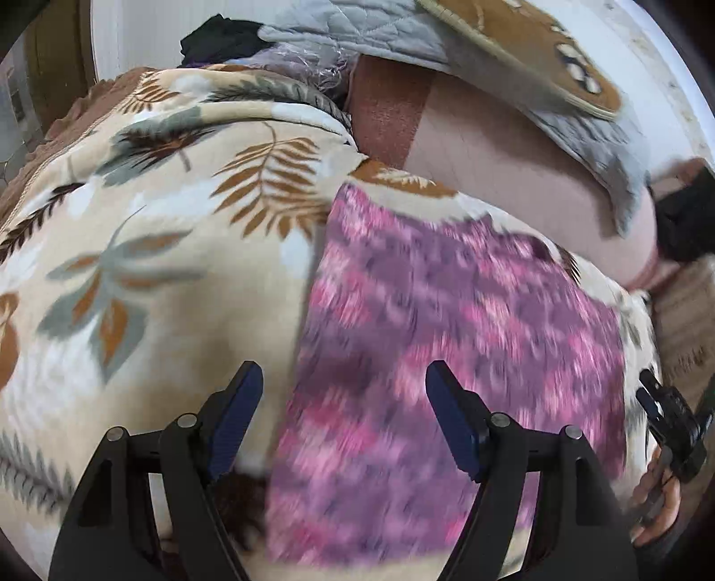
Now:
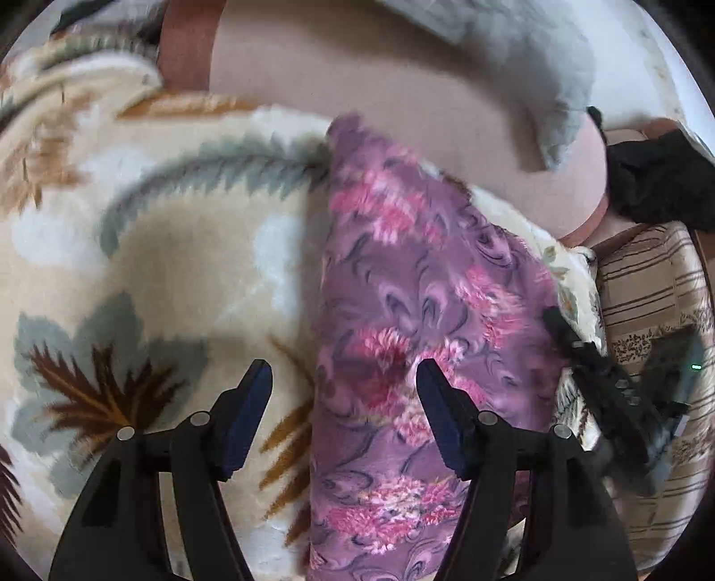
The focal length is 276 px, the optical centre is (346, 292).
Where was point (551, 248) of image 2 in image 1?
[620, 295]
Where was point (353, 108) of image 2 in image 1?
[505, 197]
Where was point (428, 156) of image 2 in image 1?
[546, 232]
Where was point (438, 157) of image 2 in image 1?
[551, 233]
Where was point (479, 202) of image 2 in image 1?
[578, 266]
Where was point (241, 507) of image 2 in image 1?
hidden
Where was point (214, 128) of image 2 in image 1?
[435, 206]
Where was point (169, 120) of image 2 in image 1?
[396, 190]
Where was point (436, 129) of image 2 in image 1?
[553, 213]
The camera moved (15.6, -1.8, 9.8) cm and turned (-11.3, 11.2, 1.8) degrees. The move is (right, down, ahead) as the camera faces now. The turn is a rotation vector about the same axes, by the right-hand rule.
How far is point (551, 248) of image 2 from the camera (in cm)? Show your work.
In image 1: (620, 295)
Lens distortion: too large to triangulate
Estimated depth ≈ 36.0 cm
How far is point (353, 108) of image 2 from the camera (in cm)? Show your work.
In image 1: (505, 197)
Lens distortion: too large to triangulate
Estimated depth ≈ 25.3 cm
